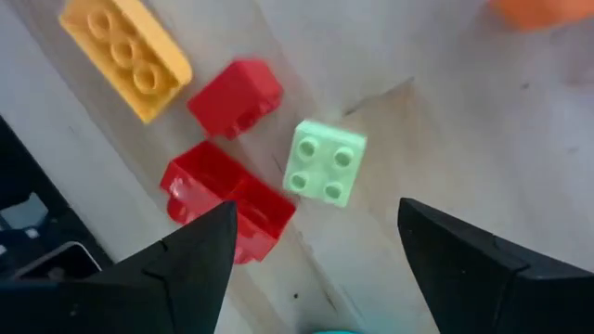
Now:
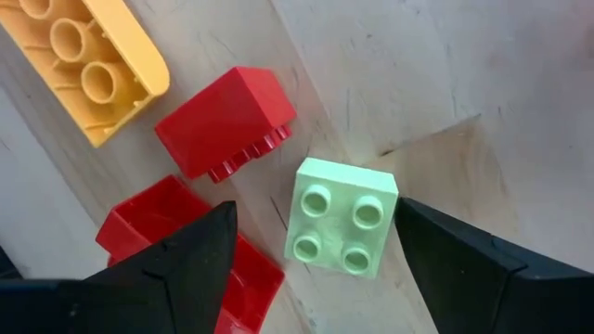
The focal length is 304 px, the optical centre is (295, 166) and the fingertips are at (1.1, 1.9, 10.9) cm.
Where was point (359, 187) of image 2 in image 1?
[338, 141]
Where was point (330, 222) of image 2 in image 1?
[316, 164]
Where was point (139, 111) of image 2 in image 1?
[173, 96]
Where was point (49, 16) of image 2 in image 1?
[110, 37]
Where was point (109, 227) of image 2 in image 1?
[170, 174]
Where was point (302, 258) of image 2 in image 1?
[295, 188]
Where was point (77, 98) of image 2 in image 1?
[131, 92]
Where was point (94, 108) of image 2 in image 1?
[143, 97]
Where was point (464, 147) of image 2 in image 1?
[405, 104]
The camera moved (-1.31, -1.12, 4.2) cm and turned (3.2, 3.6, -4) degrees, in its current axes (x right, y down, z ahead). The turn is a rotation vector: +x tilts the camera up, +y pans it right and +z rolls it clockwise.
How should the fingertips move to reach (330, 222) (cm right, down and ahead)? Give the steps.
Match in image 1: (316, 164)
Lens distortion: small
With the camera's turn undone = (316, 164) rotated by (-3.2, -3.6, 4) degrees = (296, 182)
Disparity in y = 182 - 222 = -40 px
Pixels from centre = 182 - 166 = 16 px
Depth = (focal length × move down - pixels from centre × move ahead) / disparity = (304 × (-1.12) - 16 × 4.2) / (-40) = (-340.48 - 67.2) / (-40) = -407.68 / (-40) = 10.2 cm
Right of the camera = (x - centre x) × depth / focal length = (330 - 295) × 10.2 / 304 = 1.2 cm
Down from the camera = (y - centre y) × depth / focal length = (222 - 166) × 10.2 / 304 = 1.9 cm
From the fingertips = (right, down, depth) - fingertips = (1.2, 1.9, 10.2) - (1.1, 1.9, 10.9) = (0.1, 0.0, -0.7) cm
Between the fingers? yes
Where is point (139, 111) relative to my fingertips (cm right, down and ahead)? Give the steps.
Match in image 1: (173, 96)
Lens distortion: small
With the camera's turn undone = (173, 96) rotated by (-3.2, -3.6, 4) degrees = (157, 103)
Disparity in x = 157 - 139 = 18 px
Pixels from centre = 157 - 295 = -138 px
Depth = (focal length × move right - pixels from centre × move ahead) / disparity = (304 × (-1.31) - (-138) × 4.2) / 18 = (-398.24 - (-579.6)) / 18 = 181.36 / 18 = 10.1 cm
Right of the camera = (x - centre x) × depth / focal length = (139 - 295) × 10.1 / 304 = -5.2 cm
Down from the camera = (y - centre y) × depth / focal length = (111 - 166) × 10.1 / 304 = -1.8 cm
From the fingertips = (right, down, depth) - fingertips = (-5.2, -1.8, 10.1) - (1.1, 1.9, 10.9) = (-6.3, -3.7, -0.8) cm
Between the fingers? no
